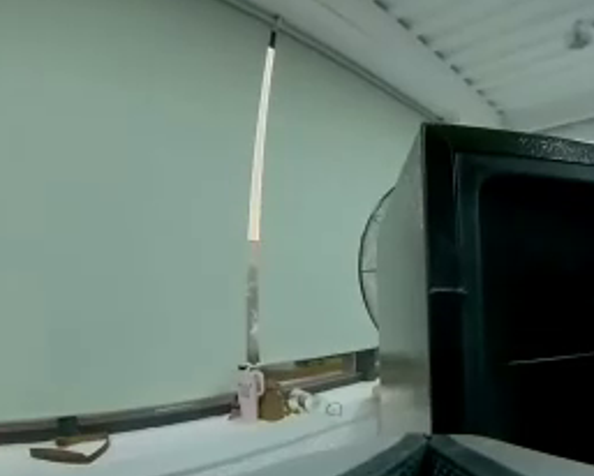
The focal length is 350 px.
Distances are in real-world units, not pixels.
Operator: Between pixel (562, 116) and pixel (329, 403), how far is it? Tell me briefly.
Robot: roughly 329 cm
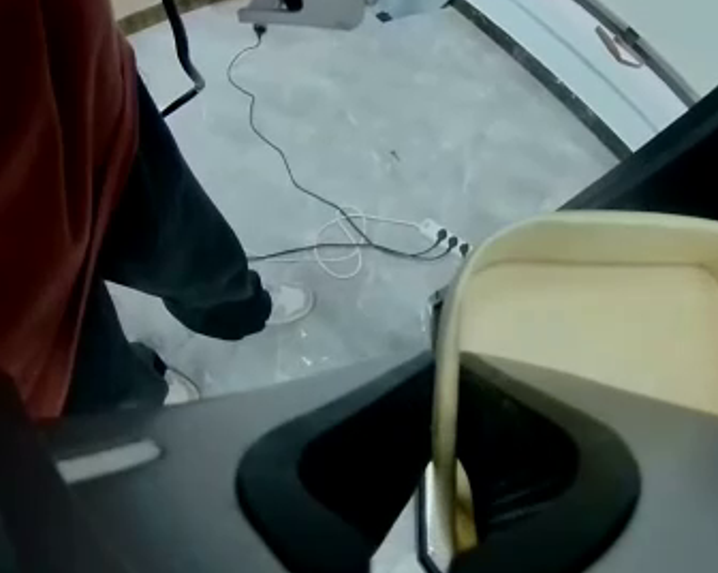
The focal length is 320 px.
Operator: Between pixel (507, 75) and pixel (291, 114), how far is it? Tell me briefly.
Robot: roughly 108 cm
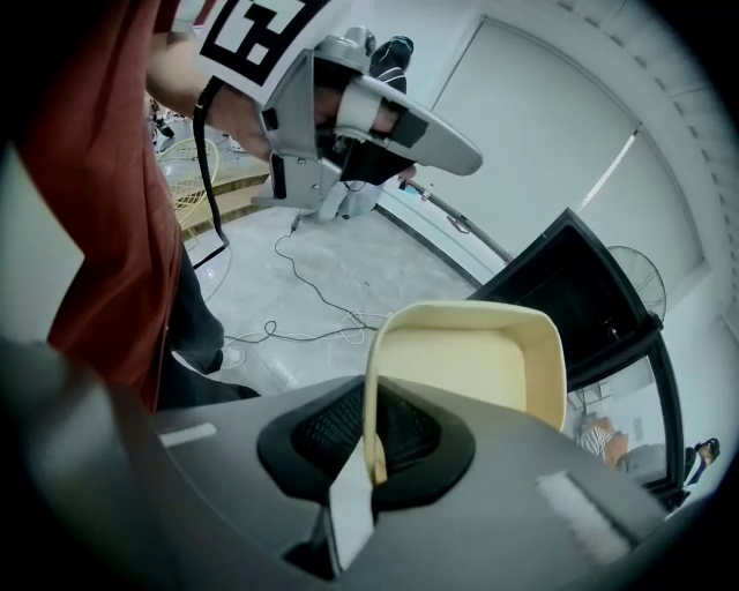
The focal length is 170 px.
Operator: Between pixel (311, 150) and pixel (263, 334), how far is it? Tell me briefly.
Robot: roughly 96 cm
